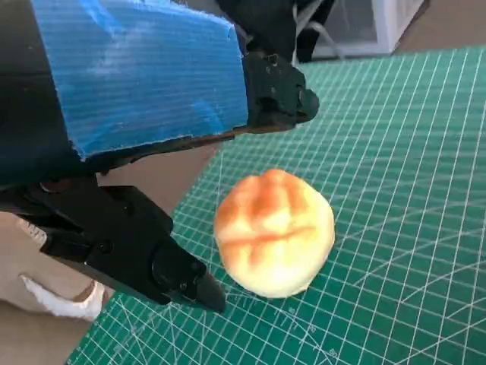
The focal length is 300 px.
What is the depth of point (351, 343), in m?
0.153
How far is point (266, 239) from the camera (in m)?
0.167
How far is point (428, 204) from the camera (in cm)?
18.3
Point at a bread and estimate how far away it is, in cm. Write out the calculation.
Pixel: (274, 223)
Opposite edges: (237, 283), (307, 184)
Apparent size = √((307 - 237)² + (283 - 184)²) = 121 px
Actual size ≈ 7.3 cm
Distance = focal length × actual size / apparent size = 300 × 7.3 / 121 = 18.1 cm
